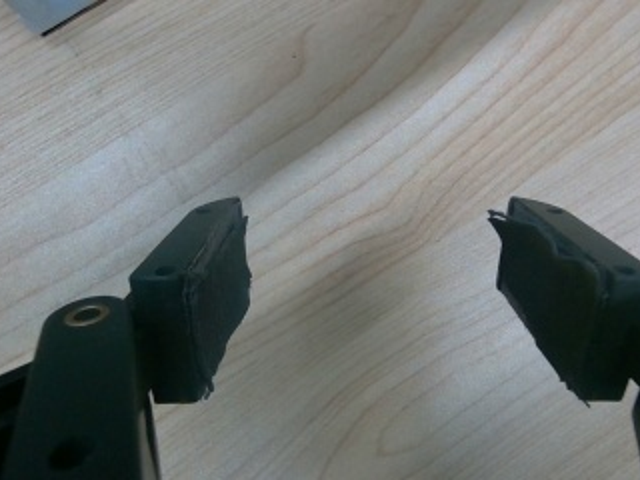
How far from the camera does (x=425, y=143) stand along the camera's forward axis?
14.3 centimetres

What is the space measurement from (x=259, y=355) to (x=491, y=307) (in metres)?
0.076

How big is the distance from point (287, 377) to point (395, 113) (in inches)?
3.67

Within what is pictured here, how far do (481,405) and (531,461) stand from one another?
0.023m

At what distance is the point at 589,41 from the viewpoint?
0.145m

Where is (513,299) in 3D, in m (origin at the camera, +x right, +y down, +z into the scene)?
(0.045, 0.014, 0.099)

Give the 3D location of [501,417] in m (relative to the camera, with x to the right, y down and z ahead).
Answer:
(0.057, 0.056, 0.133)

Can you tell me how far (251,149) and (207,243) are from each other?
6.6 cm

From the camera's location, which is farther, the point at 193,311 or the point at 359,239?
the point at 359,239

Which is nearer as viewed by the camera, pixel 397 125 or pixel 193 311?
pixel 193 311

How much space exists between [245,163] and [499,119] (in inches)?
3.41

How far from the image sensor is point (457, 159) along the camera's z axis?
14.2 centimetres

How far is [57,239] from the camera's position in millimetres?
144

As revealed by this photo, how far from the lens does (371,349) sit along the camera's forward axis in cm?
13.7

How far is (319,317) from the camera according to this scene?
0.138 metres

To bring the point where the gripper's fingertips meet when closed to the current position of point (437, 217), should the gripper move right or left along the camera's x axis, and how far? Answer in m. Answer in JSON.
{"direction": "right", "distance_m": 0.022}

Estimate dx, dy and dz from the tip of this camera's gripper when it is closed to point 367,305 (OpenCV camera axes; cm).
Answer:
(-0.1, 1.3, 2.6)

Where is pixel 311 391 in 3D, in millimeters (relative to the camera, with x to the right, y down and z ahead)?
(-3, 47, 136)

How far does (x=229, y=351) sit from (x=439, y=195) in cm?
8.4

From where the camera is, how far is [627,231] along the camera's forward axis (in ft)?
0.452

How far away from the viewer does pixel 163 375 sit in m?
0.079

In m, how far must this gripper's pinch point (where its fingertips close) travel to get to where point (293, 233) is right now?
0.039

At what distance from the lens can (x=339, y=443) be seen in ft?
0.440

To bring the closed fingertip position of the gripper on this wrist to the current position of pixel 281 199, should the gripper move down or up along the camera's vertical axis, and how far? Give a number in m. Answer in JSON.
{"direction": "up", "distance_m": 0.021}

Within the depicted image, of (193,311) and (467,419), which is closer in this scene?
(193,311)
